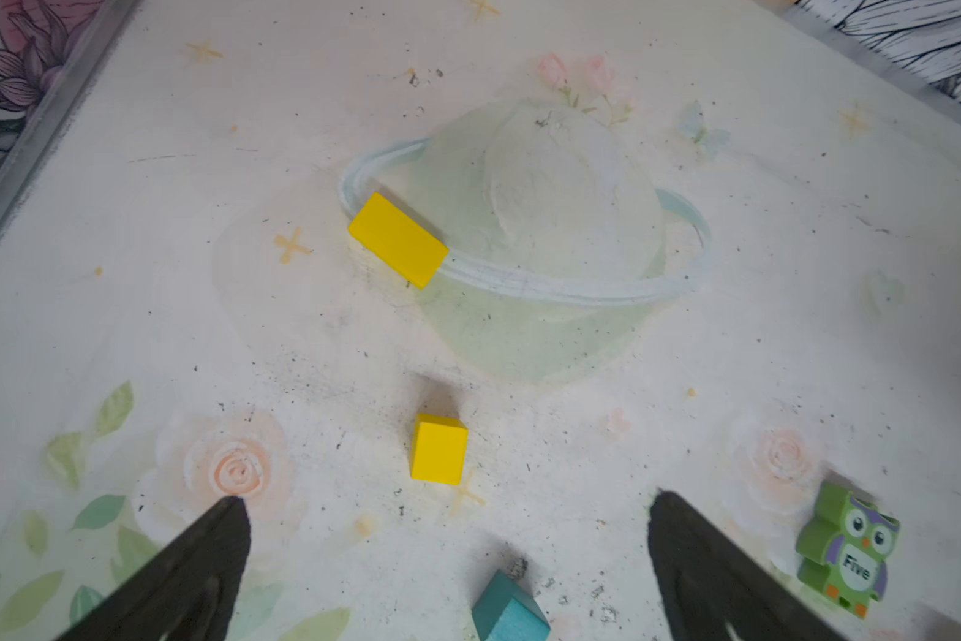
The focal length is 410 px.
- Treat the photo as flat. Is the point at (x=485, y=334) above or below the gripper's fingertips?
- above
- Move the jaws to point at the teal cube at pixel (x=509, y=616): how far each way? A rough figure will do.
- 35 millimetres to the right; 177 millimetres down
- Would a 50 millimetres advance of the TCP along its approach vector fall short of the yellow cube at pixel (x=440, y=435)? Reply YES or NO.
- YES
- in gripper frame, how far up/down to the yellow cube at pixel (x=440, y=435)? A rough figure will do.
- 94 millimetres down
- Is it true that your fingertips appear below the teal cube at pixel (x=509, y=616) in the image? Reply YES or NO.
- NO
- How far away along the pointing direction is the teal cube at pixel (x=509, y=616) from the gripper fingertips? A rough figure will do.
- 70 millimetres
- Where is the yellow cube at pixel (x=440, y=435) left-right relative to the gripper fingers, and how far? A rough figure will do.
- 5 millimetres to the left
